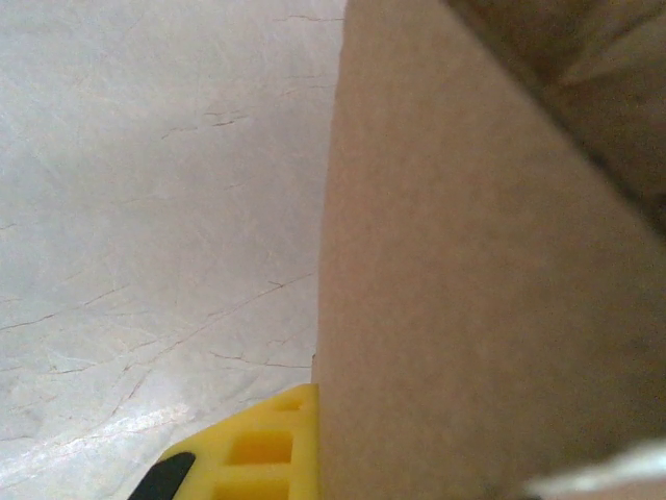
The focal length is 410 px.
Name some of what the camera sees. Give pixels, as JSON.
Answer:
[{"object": "brown panel", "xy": [468, 313]}]

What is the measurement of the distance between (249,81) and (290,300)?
0.105 metres

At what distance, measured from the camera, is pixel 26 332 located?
0.146m

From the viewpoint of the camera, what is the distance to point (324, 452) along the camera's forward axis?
6.2 centimetres

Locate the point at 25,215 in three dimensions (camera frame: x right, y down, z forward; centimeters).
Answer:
(-10.6, -1.3, 14.1)

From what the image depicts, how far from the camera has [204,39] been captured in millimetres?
169

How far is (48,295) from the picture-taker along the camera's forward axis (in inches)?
5.83

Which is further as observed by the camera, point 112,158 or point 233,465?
point 112,158

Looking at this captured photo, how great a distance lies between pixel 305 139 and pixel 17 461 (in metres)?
0.176

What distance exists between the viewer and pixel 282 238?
0.201 m

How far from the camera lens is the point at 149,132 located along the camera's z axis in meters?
0.161

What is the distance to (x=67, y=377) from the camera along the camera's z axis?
15.5 cm

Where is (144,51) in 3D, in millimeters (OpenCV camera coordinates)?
(-71, -77, 156)

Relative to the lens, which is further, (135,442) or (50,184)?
(135,442)

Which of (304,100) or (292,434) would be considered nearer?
(292,434)

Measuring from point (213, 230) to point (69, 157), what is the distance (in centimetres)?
6.0

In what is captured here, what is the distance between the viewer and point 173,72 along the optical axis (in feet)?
0.536

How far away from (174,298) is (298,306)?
2.46 inches
